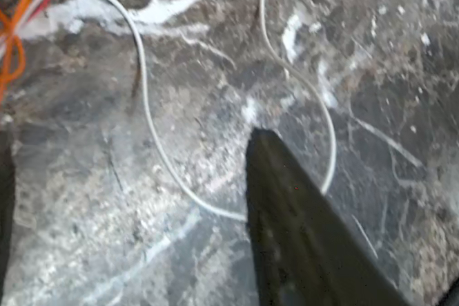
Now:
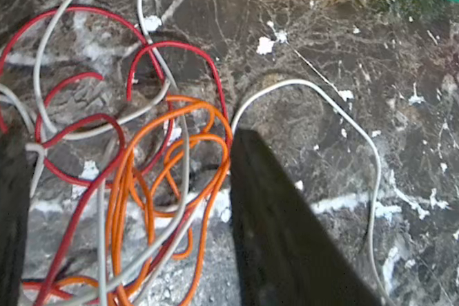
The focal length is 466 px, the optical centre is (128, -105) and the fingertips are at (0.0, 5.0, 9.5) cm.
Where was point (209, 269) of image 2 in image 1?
[61, 83]
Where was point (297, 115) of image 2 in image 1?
out of view
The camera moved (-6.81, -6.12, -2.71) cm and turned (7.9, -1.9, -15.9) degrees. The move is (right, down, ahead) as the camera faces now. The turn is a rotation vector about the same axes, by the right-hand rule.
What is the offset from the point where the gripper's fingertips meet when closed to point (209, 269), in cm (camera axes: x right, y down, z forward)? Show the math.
In image 1: (61, 83)
Lens distortion: small
With the camera's turn undone = (61, 83) rotated by (-7.9, 1.9, 15.9) degrees = (12, 135)
Parallax in x = 12 − 209 = -197 px
Pixels from centre = 12 − 128 = -116 px
Depth = (focal length × move right − pixels from centre × move ahead) ÷ parallax = (466 × (-6.81) − (-116) × (-2.71)) ÷ (-197) = (-3173.46 − 314.36) ÷ (-197) = -3487.82 ÷ (-197) = 17.7 cm
Right of the camera ≈ 3.1 cm
Down from the camera ≈ 13.3 cm
Offset = (right, down, depth) − fingertips = (3.1, 13.3, 17.7) − (0.0, 5.0, 9.5) = (3.1, 8.3, 8.2) cm
Between the fingers? no
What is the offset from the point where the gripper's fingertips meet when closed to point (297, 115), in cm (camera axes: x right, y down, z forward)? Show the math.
In image 1: out of view, so can't triangulate
Depth by eye ≈ 21.9 cm
Right of the camera ≈ 8.0 cm
Down from the camera ≈ 9.7 cm
Offset = (right, down, depth) − fingertips = (8.0, 9.7, 21.9) − (0.0, 5.0, 9.5) = (8.0, 4.7, 12.4) cm
Between the fingers? no
